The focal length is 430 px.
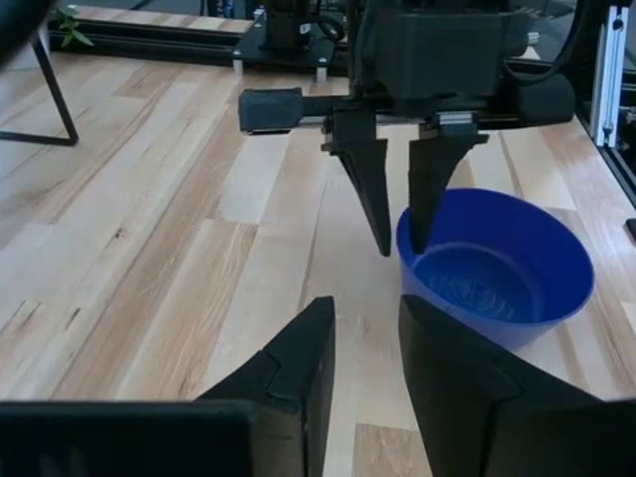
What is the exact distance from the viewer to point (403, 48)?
165 mm

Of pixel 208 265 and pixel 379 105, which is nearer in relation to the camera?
pixel 379 105

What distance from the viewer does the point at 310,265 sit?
1.056 feet

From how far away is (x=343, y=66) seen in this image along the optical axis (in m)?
0.56

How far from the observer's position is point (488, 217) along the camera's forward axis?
293 millimetres

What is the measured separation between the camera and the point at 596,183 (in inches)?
16.23

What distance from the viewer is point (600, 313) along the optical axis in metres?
0.29

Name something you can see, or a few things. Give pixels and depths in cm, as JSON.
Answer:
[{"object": "bowl", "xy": [496, 269], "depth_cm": 28.9}]

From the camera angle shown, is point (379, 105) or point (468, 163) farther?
point (468, 163)

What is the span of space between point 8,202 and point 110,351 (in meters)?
0.20

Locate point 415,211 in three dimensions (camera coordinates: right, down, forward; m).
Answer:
(0.058, -0.016, 0.252)

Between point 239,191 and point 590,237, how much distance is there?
305 mm

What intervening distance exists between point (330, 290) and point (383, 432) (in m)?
0.10

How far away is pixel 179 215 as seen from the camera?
359 millimetres

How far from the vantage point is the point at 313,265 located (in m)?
0.32

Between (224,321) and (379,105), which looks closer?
(379,105)

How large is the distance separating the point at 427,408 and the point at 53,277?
0.999ft

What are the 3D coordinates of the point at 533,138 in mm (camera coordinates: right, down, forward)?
(243, -113, 476)
